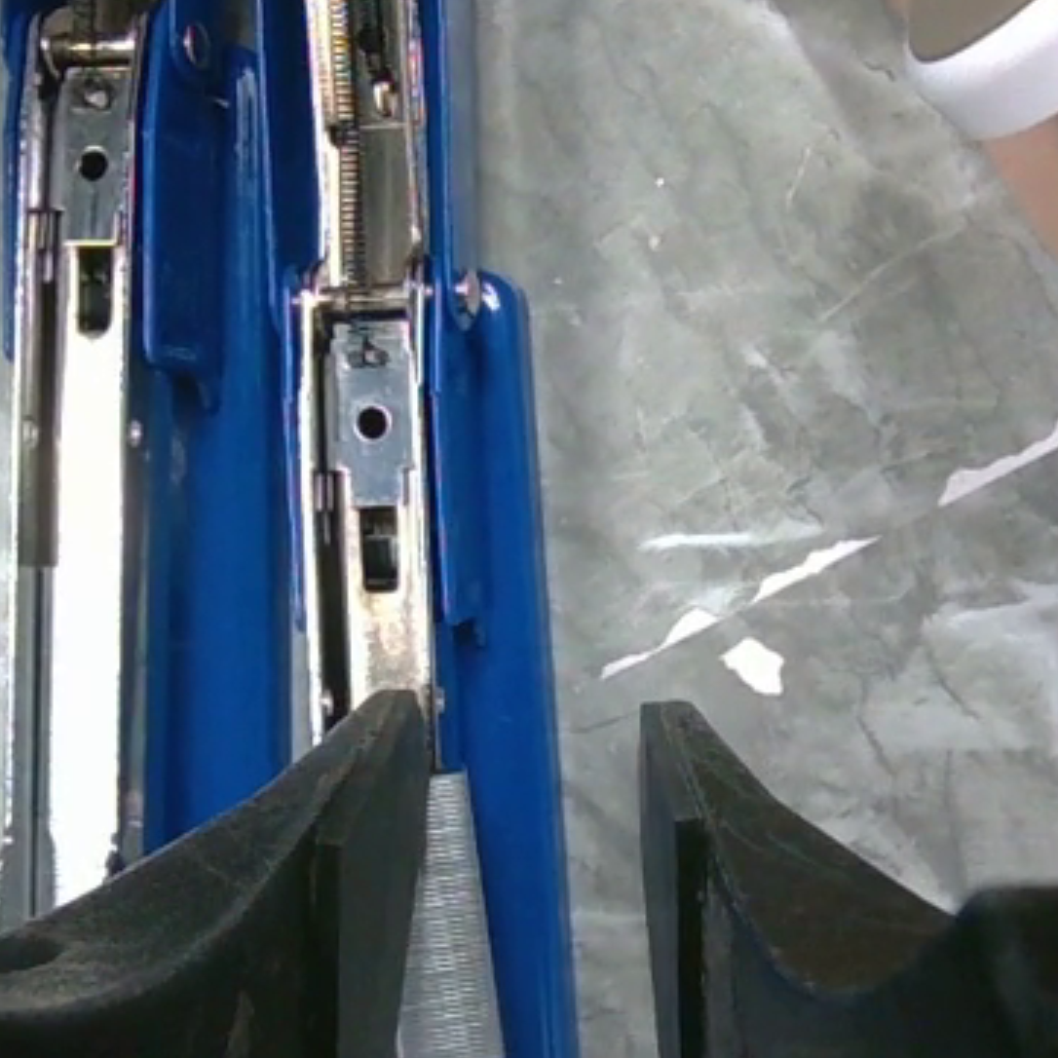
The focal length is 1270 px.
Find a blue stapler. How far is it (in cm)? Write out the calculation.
Pixel: (217, 311)
Edges: (20, 590), (542, 558)
Apparent size = √((542 − 20)² + (590 − 558)²) = 523 px
Actual size ≈ 6.8 cm
Distance from the camera = focal length × actual size / apparent size = 1270 × 6.8 / 523 = 16.5 cm
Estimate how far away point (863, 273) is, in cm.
17.3
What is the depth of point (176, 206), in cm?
16.3
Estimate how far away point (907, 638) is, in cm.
17.5
